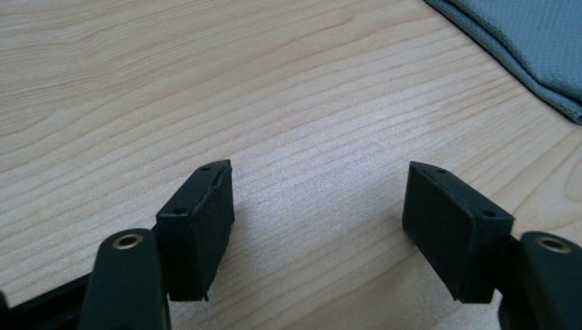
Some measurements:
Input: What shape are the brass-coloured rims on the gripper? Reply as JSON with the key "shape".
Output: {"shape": "round"}
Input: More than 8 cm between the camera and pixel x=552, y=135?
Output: yes
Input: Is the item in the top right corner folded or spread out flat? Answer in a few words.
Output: It is folded.
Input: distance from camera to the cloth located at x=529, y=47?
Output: 14.8 cm
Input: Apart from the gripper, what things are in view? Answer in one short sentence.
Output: A blue-grey cloth lies on a pale wood-grain surface.
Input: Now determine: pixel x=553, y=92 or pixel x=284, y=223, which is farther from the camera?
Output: pixel x=553, y=92
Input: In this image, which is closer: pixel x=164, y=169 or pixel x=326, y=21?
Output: pixel x=164, y=169
